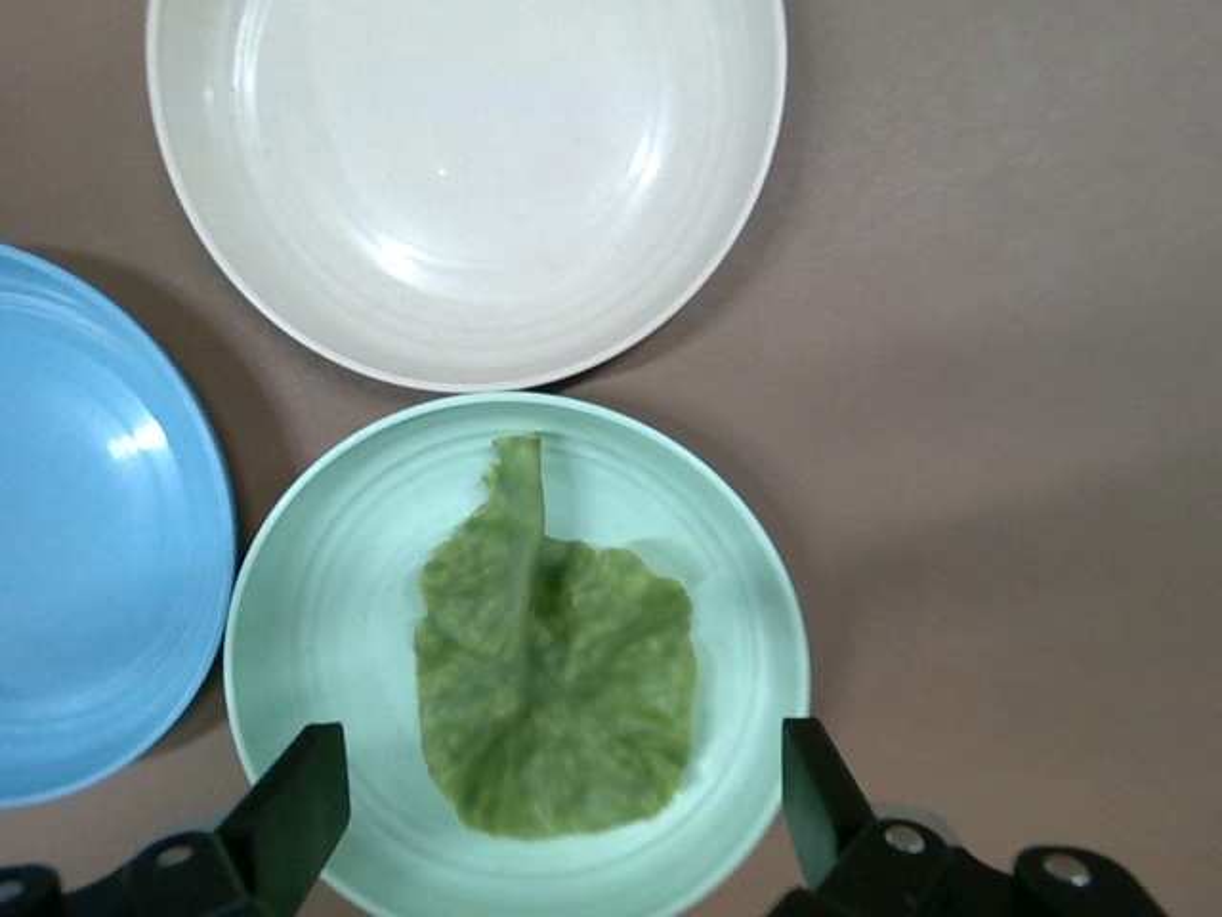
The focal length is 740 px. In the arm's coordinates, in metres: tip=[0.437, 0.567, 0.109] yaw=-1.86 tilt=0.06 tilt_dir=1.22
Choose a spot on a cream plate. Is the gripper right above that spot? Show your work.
Cream plate: pixel (468, 195)
Where the gripper would land: (598, 607)
Gap right in the picture ≈ -0.042 m
Gap up in the picture ≈ 0.139 m
Picture right, in the arm's axes = (cos(yaw), sin(yaw)) = (cos(-1.86), sin(-1.86)) = (-0.285, -0.958)
Picture up, in the arm's axes = (-sin(yaw), cos(yaw)) = (0.958, -0.285)
Move = gap right · picture right + gap up · picture up = -0.042 · (-0.285, -0.958) + 0.139 · (0.958, -0.285) = (0.145, 0.001) m
New position = tip + move = (0.437, 0.567) + (0.145, 0.001) = (0.582, 0.568) m
Length of the move = √(0.145² + 0.001²) = 0.145 m
Lined up (within 0.02 m)? 0.145 ≥ 0.02, so no
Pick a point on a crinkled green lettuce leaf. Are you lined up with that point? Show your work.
Crinkled green lettuce leaf: pixel (554, 644)
Where the gripper would land: (598, 607)
Gap right in the picture ≈ -0.015 m
Gap up in the picture ≈ -0.014 m
Picture right, in the arm's axes = (cos(yaw), sin(yaw)) = (cos(-1.86), sin(-1.86)) = (-0.285, -0.958)
Picture up, in the arm's axes = (-sin(yaw), cos(yaw)) = (0.958, -0.285)
Move = gap right · picture right + gap up · picture up = -0.015 · (-0.285, -0.958) + (-0.014) · (0.958, -0.285) = (-0.009, 0.018) m
New position = tip + move = (0.437, 0.567) + (-0.009, 0.018) = (0.428, 0.585) m
Length of the move = √((-0.009)² + 0.018²) = 0.02012 m
Lined up (within 0.02 m)? 0.02012 ≥ 0.02, so no
